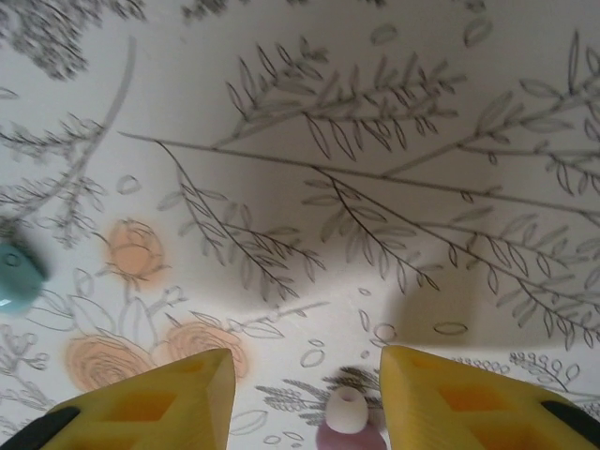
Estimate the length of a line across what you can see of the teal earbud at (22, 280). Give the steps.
Physical span: about 1.8 cm
Edges: (22, 252), (22, 311)
Span in pixels = 311 - 252 = 59 px
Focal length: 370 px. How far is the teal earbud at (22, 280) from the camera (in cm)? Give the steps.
Depth = focal length * physical span / span in pixels = 370 * 1.8 / 59 = 11.3 cm
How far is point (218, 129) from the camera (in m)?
0.084
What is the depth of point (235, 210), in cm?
9.2
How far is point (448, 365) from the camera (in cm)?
7.8
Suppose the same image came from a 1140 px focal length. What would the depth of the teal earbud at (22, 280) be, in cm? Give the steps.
Depth = focal length * physical span / span in pixels = 1140 * 1.8 / 59 = 34.8 cm
